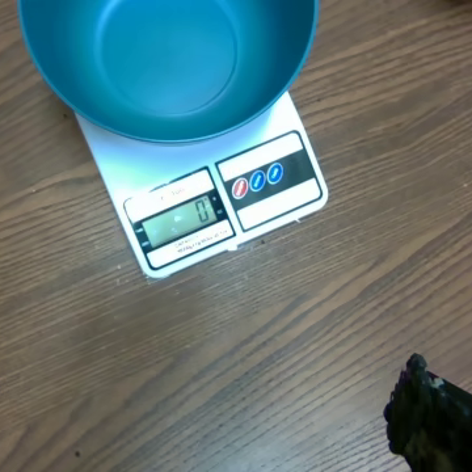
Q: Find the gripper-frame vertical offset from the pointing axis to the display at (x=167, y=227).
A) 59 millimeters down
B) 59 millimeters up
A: A) 59 millimeters down
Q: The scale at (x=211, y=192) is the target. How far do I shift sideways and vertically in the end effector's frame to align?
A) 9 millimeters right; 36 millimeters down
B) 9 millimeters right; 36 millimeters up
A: A) 9 millimeters right; 36 millimeters down
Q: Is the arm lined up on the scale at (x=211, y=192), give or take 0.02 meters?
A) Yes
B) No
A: B) No
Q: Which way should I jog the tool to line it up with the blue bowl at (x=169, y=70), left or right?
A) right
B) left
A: B) left
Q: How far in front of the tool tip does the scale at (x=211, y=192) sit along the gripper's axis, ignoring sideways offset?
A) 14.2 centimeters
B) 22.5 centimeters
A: B) 22.5 centimeters
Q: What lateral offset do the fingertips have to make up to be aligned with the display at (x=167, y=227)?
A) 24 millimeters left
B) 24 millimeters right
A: A) 24 millimeters left
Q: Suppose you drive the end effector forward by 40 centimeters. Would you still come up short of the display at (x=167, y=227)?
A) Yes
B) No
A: B) No
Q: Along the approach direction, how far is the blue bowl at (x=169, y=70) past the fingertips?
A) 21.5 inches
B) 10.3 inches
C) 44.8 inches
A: B) 10.3 inches
